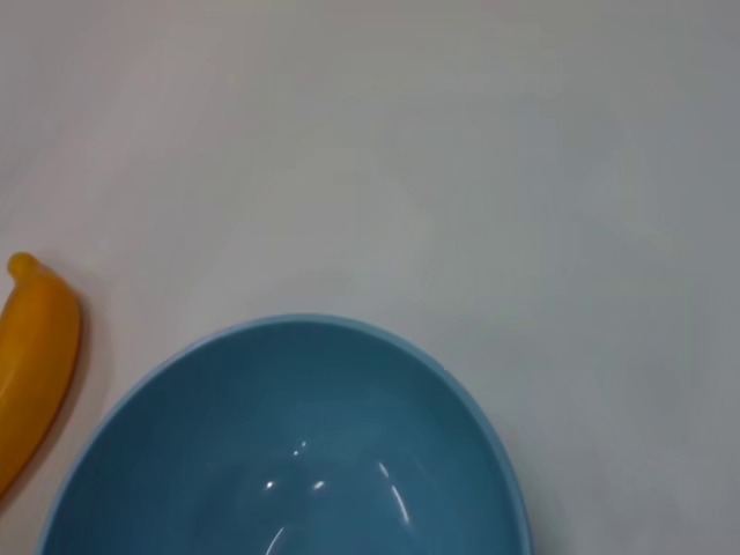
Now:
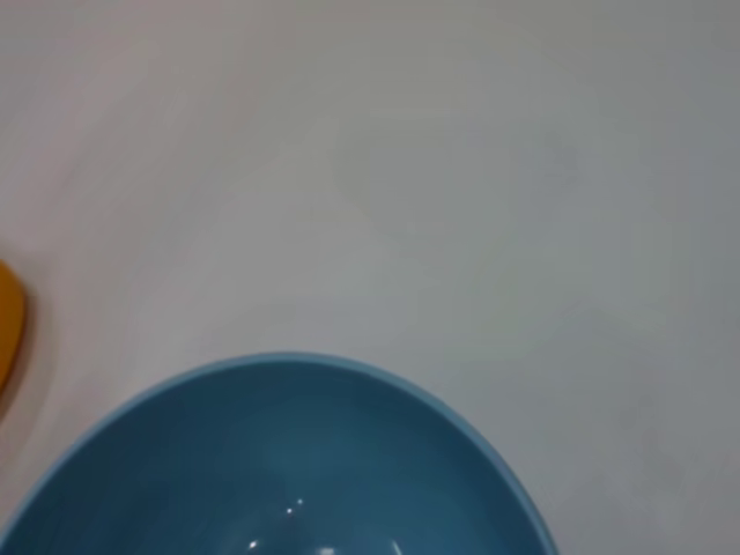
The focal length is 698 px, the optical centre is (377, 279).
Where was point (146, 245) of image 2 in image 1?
[194, 245]
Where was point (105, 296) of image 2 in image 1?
[162, 295]
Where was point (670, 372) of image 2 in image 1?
[691, 335]
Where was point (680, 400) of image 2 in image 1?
[702, 361]
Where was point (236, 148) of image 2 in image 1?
[270, 147]
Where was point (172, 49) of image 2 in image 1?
[204, 55]
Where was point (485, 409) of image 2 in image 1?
[516, 380]
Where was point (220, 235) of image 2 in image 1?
[261, 231]
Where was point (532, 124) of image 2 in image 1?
[549, 102]
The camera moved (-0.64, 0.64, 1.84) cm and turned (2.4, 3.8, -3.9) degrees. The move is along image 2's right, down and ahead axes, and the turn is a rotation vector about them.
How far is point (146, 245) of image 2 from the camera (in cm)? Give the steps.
Same point in image 1: (194, 245)
Lens distortion: small
Without the rotation = (194, 245) rotated by (-2.4, -3.8, 3.9) degrees = (146, 260)
Disparity in y = 260 − 245 = 15 px
Pixels from centre = 260 − 279 = -19 px
Depth = (focal length × move down − pixels from centre × move ahead) / disparity = (698 × 0.64 − (-19) × 1.84) / 15 = (446.72 − (-34.96)) / 15 = 481.68 / 15 = 32.1 cm
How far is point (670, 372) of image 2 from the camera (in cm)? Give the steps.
Same point in image 1: (691, 335)
Lens distortion: small
Without the rotation = (691, 335) rotated by (-2.4, -3.8, 3.9) degrees = (633, 382)
Disparity in x = 633 − 670 = -37 px
Pixels from centre = 633 − 377 = 256 px
Depth = (focal length × move right − pixels from centre × move ahead) / disparity = (698 × (-0.64) − 256 × 1.84) / (-37) = (-446.72 − 471.04) / (-37) = -917.76 / (-37) = 24.8 cm
